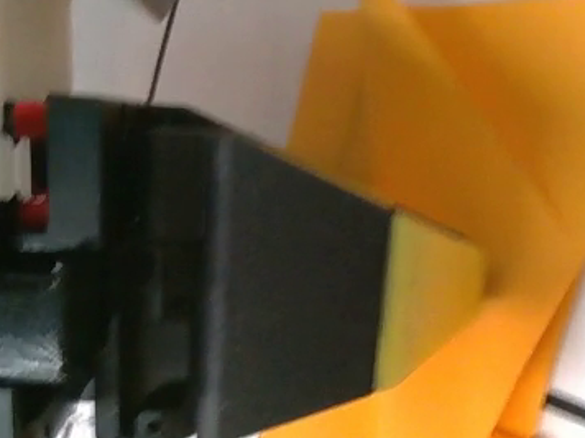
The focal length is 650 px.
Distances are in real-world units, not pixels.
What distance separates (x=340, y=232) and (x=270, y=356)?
0.026 m

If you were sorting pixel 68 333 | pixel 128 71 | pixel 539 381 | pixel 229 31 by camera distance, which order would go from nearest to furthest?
1. pixel 68 333
2. pixel 539 381
3. pixel 229 31
4. pixel 128 71

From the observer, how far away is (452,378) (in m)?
0.155

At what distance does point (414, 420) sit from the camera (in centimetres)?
15.9

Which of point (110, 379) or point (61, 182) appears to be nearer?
point (61, 182)

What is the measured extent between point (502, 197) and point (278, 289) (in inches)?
2.66

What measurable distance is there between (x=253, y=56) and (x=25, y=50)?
0.382 feet

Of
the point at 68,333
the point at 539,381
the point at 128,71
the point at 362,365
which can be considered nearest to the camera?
the point at 68,333

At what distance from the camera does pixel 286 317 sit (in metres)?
0.118

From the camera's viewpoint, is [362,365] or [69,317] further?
[362,365]

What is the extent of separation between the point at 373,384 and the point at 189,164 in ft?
0.174

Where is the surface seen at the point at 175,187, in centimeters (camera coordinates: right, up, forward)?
(-2.1, 0.5, 11.6)

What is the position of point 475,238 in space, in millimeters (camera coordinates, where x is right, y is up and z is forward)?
(45, -5, 159)

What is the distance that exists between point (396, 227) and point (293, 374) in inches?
1.31

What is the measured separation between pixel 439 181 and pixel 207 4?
12.1 cm

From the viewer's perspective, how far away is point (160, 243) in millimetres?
119

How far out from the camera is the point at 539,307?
14.6 centimetres

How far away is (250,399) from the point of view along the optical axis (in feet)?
0.391

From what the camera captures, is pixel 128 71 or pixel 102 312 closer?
pixel 102 312

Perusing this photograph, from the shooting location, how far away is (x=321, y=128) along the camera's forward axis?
0.198 m

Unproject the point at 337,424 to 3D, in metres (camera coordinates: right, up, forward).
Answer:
(0.013, -0.057, 0.176)

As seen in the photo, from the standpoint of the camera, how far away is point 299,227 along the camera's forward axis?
0.117 m

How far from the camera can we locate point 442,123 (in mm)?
170
